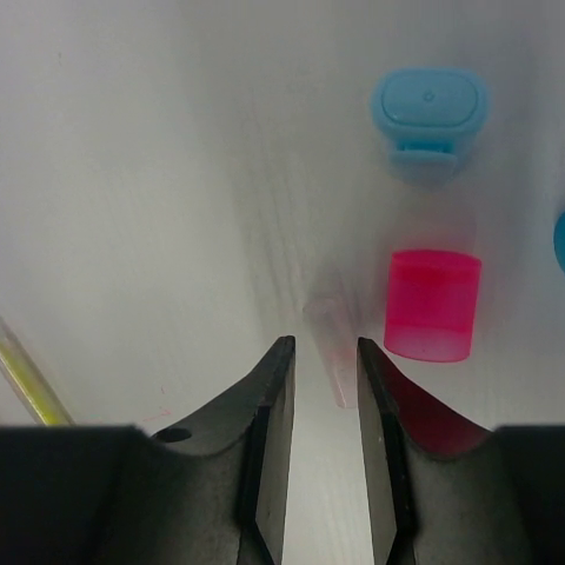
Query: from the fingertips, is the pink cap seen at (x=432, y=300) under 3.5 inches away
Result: Yes
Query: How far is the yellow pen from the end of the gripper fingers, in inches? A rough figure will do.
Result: 5 inches
